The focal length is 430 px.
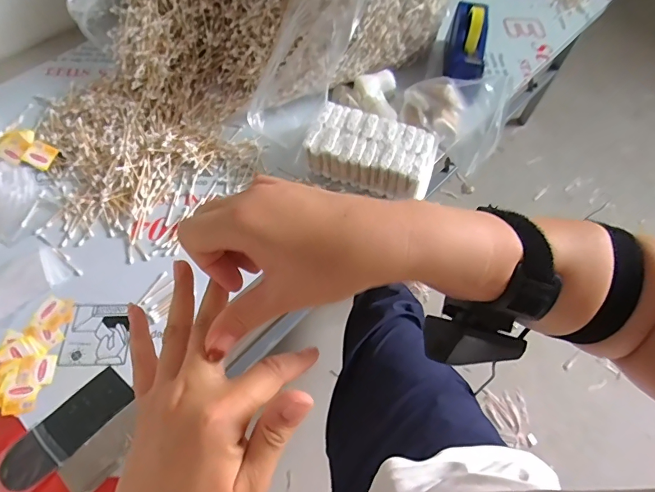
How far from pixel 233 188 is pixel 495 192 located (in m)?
1.059

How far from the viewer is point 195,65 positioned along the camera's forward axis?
2.802ft

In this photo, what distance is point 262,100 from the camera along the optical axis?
77.0 cm

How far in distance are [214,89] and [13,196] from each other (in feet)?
1.344

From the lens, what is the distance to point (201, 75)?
87.9 cm

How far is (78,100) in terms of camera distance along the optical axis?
0.823m

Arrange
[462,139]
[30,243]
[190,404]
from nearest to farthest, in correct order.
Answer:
[190,404]
[30,243]
[462,139]

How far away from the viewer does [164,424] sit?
22.0 centimetres

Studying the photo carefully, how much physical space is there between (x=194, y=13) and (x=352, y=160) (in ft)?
1.537

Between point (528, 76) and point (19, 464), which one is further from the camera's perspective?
point (528, 76)

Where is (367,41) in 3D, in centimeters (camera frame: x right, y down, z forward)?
(7.4, -37.7, 78.7)

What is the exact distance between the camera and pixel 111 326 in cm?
62.8

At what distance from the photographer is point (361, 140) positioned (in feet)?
2.384

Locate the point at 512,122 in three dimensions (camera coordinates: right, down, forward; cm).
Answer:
(67.9, -45.4, 156.3)

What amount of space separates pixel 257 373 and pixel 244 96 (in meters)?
0.714

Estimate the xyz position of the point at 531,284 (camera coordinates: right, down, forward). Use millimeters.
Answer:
(118, 22, 245)

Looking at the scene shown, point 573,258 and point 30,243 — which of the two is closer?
point 573,258

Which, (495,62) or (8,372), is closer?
(8,372)

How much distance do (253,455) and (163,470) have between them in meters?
0.044

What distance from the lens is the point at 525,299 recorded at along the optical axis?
24.7cm

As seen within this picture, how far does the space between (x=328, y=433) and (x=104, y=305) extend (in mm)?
391

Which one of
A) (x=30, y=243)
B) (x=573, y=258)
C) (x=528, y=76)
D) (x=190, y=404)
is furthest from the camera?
(x=528, y=76)

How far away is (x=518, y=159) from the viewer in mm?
1425
